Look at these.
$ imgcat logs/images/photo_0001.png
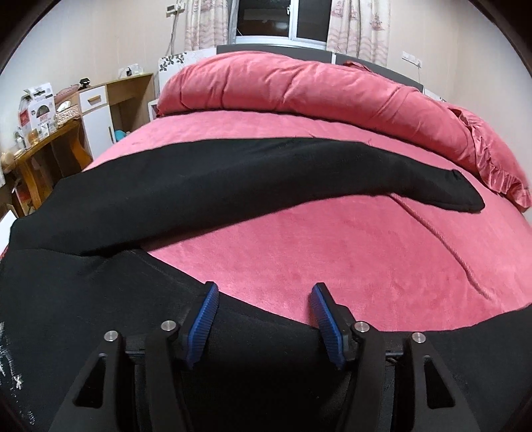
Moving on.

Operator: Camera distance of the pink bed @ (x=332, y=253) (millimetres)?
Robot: 151 millimetres
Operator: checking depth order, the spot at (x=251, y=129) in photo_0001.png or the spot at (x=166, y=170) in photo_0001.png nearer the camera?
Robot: the spot at (x=166, y=170) in photo_0001.png
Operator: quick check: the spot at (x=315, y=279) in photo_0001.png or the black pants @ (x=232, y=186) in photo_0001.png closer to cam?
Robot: the spot at (x=315, y=279) in photo_0001.png
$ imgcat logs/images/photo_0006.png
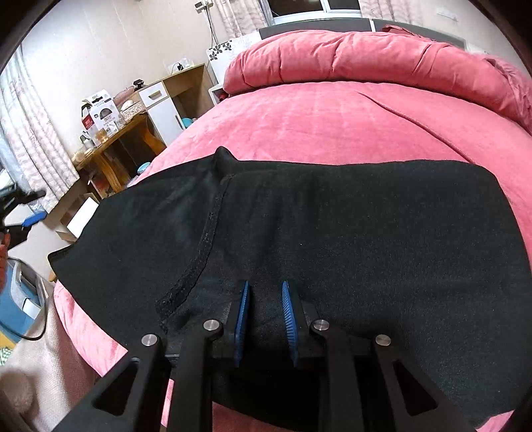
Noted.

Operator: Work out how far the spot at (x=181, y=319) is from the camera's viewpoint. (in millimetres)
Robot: 121 millimetres
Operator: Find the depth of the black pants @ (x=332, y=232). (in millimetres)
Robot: 123 millimetres
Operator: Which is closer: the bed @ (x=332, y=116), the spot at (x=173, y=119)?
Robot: the bed @ (x=332, y=116)
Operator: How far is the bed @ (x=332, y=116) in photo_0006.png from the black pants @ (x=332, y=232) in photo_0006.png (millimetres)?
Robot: 263 millimetres
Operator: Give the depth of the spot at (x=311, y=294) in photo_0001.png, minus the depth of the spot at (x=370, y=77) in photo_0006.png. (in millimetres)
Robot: -314 millimetres
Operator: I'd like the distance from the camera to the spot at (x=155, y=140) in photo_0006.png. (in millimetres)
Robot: 1212 millimetres
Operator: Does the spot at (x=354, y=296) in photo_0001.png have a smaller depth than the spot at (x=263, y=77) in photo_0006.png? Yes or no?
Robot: yes
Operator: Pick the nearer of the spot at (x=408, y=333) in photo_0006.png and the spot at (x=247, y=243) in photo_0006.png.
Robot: the spot at (x=408, y=333) in photo_0006.png
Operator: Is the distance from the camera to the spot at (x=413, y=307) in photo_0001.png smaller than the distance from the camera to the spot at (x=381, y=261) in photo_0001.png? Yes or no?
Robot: yes
